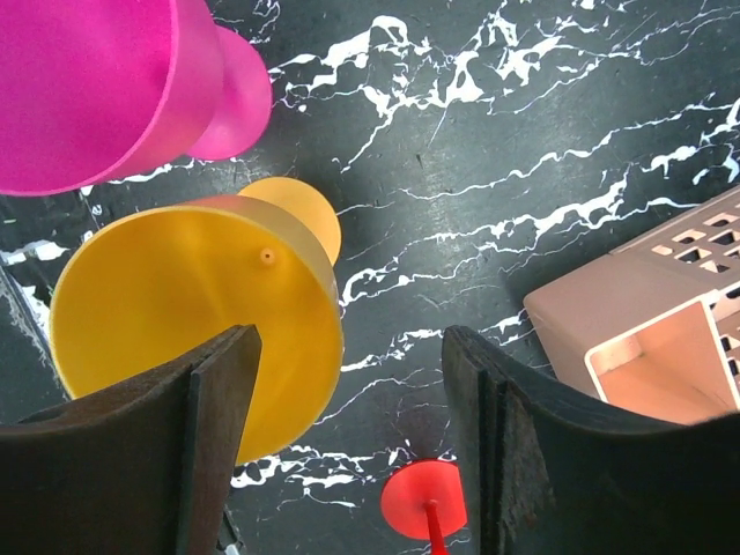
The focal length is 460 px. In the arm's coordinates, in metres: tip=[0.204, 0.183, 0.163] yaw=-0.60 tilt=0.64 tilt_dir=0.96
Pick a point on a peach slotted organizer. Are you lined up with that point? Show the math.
Peach slotted organizer: at (648, 313)
Going straight down, the gripper lands at: (346, 332)
Offset right in the picture ≈ 0.147 m
Offset up in the picture ≈ -0.015 m, after correcting for the viewing angle (in raw pixels, the point is above the landing spot)
Picture right, in the arm's axes = (cos(yaw), sin(yaw)) = (cos(-0.60), sin(-0.60)) = (0.825, -0.565)
Picture up, in the arm's axes = (-sin(yaw), cos(yaw)) = (0.565, 0.825)
Move = offset right × picture right + offset up × picture up = 0.147 × (0.825, -0.565) + (-0.015) × (0.565, 0.825) = (0.113, -0.095) m
Goal = tip + move = (0.204, 0.183) + (0.113, -0.095) = (0.317, 0.088) m
Length of the move = √(0.113² + (-0.095)²) = 0.148 m
Lined up (within 0.02 m)? 0.148 ≥ 0.02, so no
